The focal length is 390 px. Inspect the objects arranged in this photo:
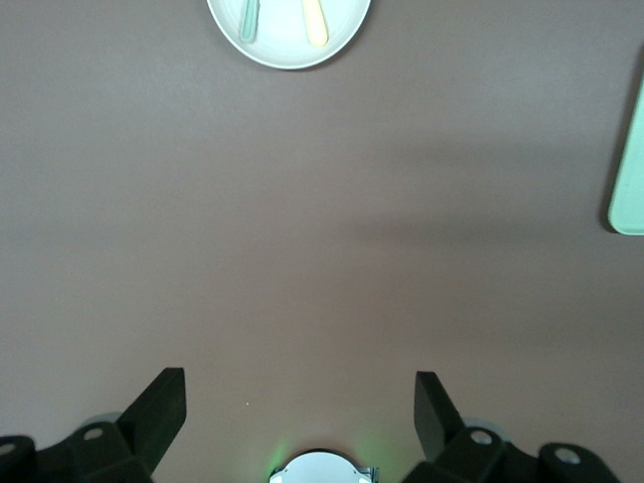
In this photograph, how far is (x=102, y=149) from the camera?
0.534m

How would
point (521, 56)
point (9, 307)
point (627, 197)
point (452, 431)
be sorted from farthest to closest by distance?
point (9, 307), point (627, 197), point (521, 56), point (452, 431)

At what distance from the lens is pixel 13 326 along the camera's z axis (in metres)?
0.628

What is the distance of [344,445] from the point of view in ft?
2.280

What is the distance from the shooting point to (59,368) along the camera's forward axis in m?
0.654

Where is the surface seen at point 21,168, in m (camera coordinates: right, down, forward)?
(-0.428, -0.109, 0.545)

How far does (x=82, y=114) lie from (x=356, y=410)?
24.23 inches

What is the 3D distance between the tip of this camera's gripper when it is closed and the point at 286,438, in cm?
60.2

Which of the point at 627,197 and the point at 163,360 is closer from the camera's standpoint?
the point at 627,197

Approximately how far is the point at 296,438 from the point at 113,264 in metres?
0.428

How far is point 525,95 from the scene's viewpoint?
1.647 ft

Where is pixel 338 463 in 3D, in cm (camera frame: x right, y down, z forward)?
(2.4, 38.7, 69.0)

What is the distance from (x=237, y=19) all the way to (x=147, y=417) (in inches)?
19.40

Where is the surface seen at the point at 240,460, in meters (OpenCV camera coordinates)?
(-0.155, 0.395, 0.712)

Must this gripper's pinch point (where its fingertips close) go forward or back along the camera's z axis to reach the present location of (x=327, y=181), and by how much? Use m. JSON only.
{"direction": "forward", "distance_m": 0.379}

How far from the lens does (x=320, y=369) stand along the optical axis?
0.644 m

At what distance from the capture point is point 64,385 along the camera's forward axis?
664mm

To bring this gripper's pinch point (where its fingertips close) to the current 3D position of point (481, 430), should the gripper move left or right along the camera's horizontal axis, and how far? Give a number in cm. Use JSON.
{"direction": "right", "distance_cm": 5.4}

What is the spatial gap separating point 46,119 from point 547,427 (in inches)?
36.15

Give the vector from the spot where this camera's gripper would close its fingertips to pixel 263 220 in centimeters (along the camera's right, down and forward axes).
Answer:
(-7.9, -9.8, 39.9)

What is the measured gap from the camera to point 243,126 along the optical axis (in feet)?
1.711

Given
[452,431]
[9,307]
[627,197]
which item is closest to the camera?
[452,431]

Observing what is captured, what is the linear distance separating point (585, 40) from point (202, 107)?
1.612ft

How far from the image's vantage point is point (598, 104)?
0.504m

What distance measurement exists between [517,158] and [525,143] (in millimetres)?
22

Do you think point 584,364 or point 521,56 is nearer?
point 521,56

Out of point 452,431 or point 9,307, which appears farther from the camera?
point 9,307
